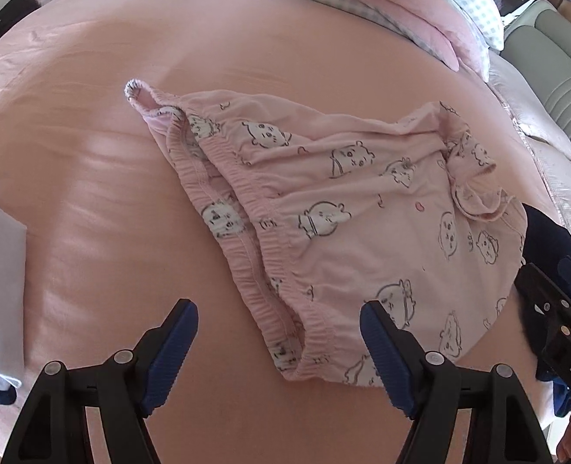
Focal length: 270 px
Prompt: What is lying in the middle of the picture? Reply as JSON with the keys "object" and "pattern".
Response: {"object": "pink piece of fabric, possibly a garment", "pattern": "paisley"}

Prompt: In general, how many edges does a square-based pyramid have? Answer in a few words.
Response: Eight edges.

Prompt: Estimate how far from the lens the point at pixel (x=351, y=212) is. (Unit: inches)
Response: Seen from the camera, the point at pixel (x=351, y=212) lies at a depth of 7.1 in.

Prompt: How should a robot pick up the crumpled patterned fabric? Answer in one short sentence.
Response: Pinch a raised fold or edge gently and lift slowly, without grabbing the sheet beneath.

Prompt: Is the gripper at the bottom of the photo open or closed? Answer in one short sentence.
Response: The gripper is open, with a wide gap between its two dark fingers.

